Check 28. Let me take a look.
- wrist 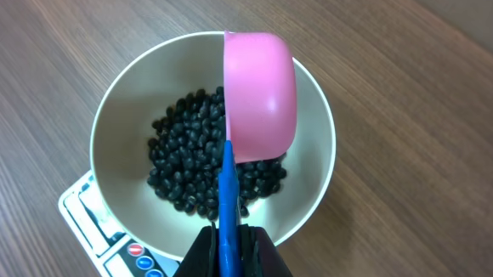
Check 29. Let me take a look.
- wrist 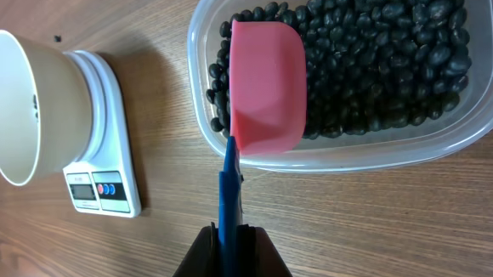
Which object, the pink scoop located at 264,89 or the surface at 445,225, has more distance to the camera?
The surface at 445,225.

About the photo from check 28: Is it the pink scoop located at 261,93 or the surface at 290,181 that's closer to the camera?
The pink scoop located at 261,93.

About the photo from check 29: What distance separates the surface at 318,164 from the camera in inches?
5.8 in.

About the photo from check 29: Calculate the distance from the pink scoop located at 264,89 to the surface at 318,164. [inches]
2.0 in.

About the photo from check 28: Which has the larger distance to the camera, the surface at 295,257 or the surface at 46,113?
The surface at 46,113.

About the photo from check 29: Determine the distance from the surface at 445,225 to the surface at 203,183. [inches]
7.9 in.

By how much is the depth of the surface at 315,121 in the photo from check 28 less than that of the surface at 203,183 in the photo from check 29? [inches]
3.0 in.

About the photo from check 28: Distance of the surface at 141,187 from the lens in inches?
8.6 in.

